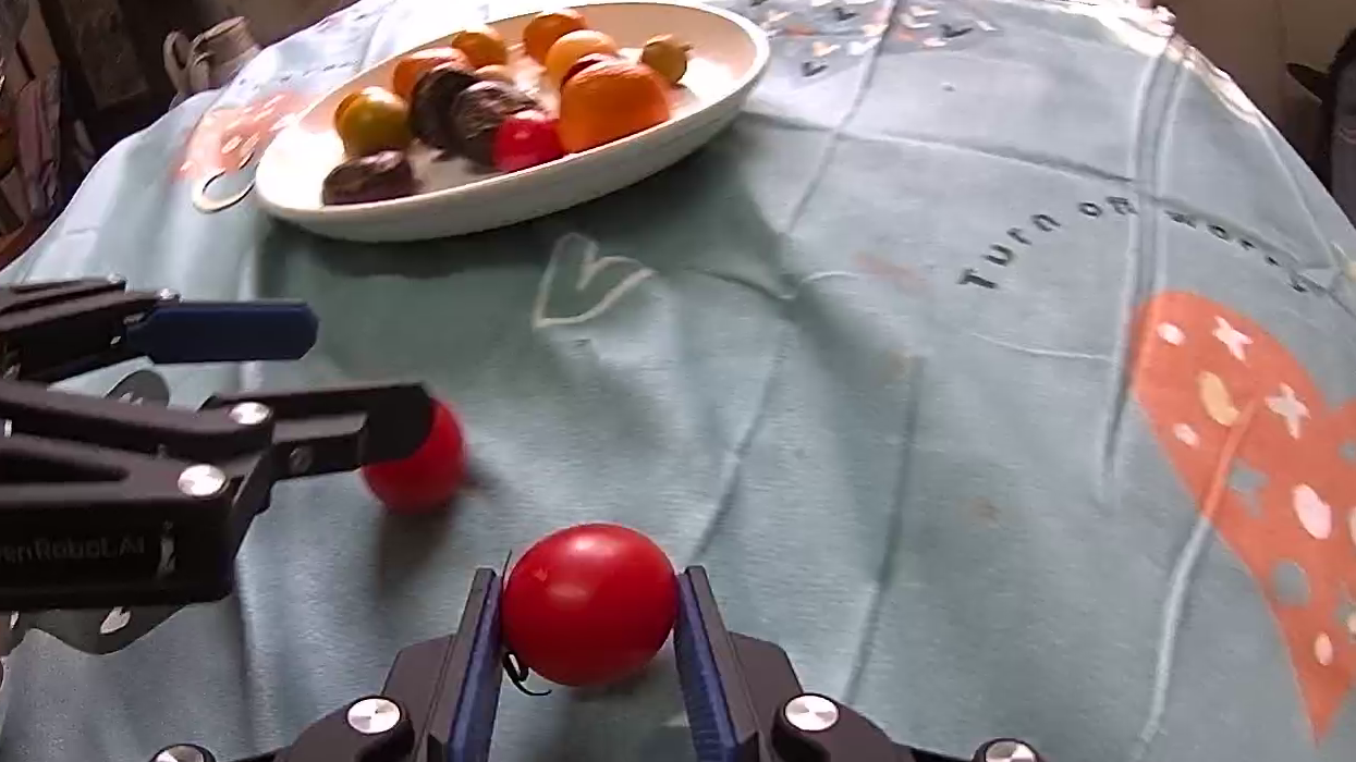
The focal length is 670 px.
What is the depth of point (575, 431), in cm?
18.1
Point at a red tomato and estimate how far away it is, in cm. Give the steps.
Position in the image: (590, 603)
Endpoints: (499, 610), (677, 600)
Size in pixels = sqrt((677 - 499)^2 + (610 - 600)^2) = 178 px
Actual size ≈ 3.1 cm
Distance from the camera = focal length * actual size / size in pixels = 670 * 3.1 / 178 = 11.7 cm
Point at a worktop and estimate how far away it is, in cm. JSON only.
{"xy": [877, 451], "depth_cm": 15.3}
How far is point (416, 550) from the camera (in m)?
0.168
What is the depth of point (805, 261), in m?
0.200
